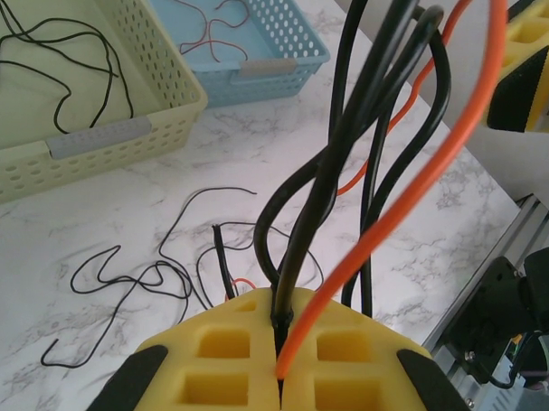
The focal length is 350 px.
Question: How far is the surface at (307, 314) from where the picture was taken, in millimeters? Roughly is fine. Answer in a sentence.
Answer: From the look of it, the surface at (307, 314) is 61 mm from the camera.

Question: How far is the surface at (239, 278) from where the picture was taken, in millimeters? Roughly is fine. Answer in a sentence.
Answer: From the lens, the surface at (239, 278) is about 358 mm away.

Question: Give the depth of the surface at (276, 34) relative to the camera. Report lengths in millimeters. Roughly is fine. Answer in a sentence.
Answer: Relative to the camera, the surface at (276, 34) sits at a depth of 525 mm.

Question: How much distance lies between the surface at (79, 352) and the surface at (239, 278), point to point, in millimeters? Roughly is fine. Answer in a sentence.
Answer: distance from the surface at (79, 352) to the surface at (239, 278) is roughly 149 mm

